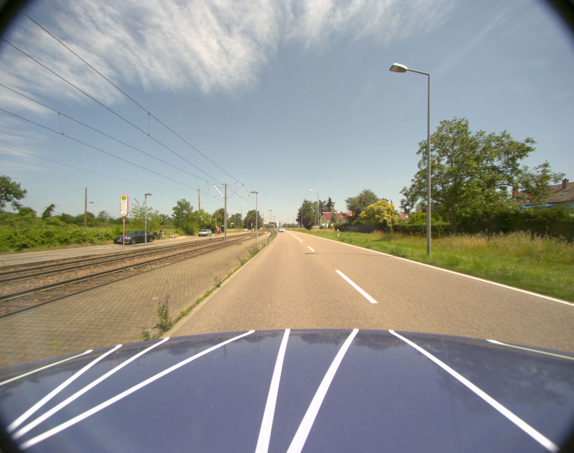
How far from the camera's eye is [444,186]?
19.9 meters

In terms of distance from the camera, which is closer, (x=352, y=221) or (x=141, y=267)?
(x=141, y=267)

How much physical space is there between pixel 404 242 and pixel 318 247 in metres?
7.19

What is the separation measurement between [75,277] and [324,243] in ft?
52.2

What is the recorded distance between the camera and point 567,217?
12.9 metres

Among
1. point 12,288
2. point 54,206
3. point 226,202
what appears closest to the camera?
point 12,288

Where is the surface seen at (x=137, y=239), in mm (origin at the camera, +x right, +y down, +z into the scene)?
(-16714, 1214, 22401)

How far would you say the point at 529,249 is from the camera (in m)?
8.13

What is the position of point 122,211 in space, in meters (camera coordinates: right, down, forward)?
(-11.84, -1.24, 14.38)

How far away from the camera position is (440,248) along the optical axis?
12.3m

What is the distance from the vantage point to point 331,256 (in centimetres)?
1109

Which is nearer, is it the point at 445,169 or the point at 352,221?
the point at 445,169

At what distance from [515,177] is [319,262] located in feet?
62.6

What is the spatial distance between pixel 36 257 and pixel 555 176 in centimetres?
3489

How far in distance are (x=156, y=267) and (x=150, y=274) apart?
7.50 ft

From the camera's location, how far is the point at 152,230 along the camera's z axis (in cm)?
2804

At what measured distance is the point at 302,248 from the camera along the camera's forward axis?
49.8 ft

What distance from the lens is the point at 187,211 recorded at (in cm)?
4048

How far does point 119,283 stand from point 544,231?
78.2 feet

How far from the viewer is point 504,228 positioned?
1602cm

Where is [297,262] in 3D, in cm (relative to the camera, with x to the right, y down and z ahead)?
(43, 157, 929)

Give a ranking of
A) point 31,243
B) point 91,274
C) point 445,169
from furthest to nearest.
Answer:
1. point 445,169
2. point 31,243
3. point 91,274
